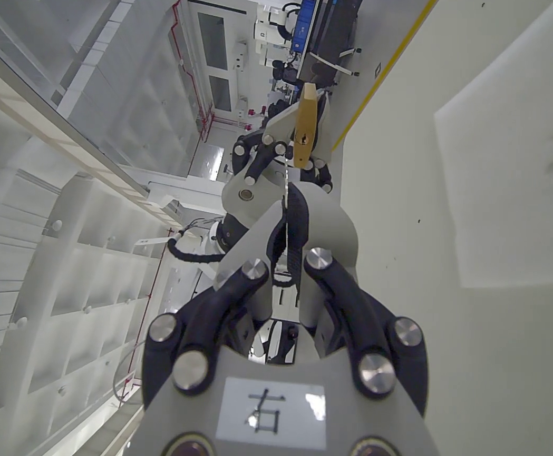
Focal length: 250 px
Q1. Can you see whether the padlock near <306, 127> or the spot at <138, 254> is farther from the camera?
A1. the spot at <138, 254>

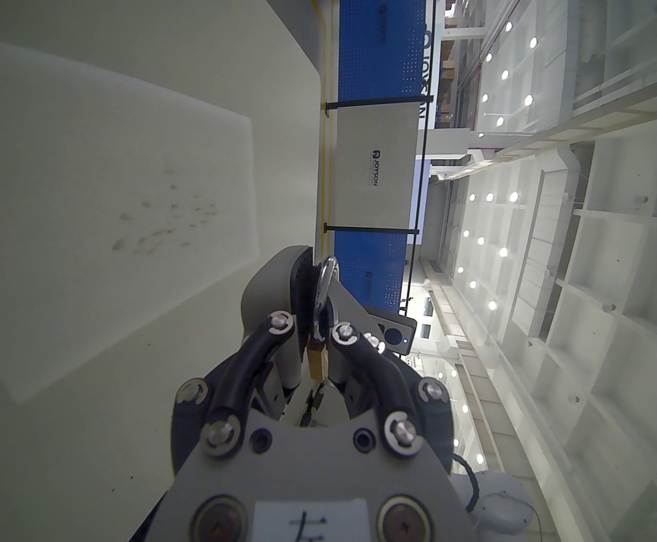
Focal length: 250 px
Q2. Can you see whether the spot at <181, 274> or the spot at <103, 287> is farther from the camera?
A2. the spot at <181, 274>

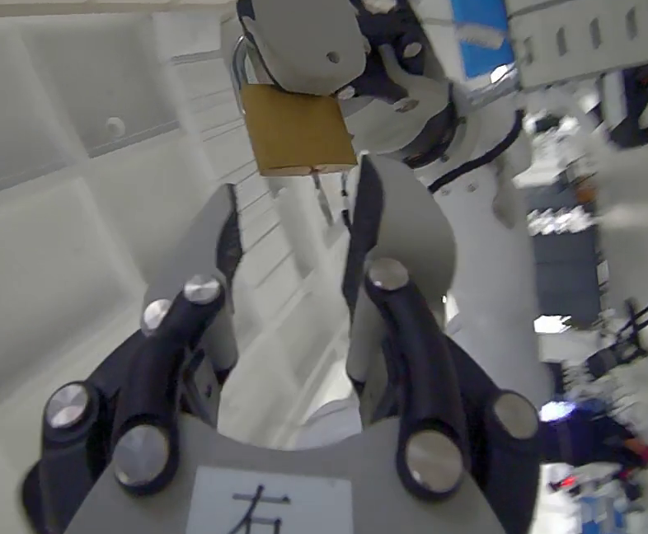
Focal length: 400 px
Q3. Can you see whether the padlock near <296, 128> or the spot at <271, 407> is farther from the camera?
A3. the spot at <271, 407>

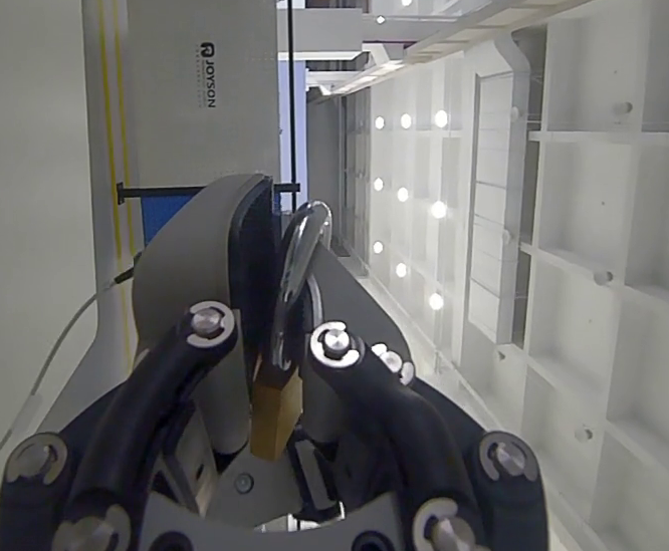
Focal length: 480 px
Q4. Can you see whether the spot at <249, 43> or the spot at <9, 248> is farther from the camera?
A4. the spot at <249, 43>

